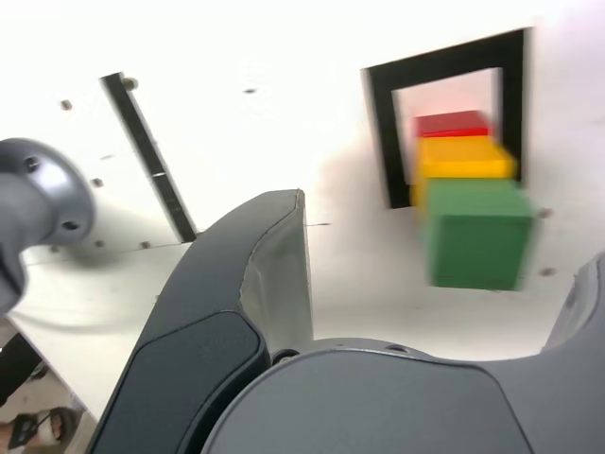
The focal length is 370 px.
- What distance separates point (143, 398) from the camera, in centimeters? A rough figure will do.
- 6 cm
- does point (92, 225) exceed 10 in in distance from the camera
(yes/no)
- yes
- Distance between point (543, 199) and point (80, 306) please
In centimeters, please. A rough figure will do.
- 47 cm
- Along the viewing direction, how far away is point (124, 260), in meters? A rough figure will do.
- 0.37 m
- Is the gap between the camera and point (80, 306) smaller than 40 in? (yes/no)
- yes
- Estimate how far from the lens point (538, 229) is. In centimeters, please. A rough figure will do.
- 28 cm
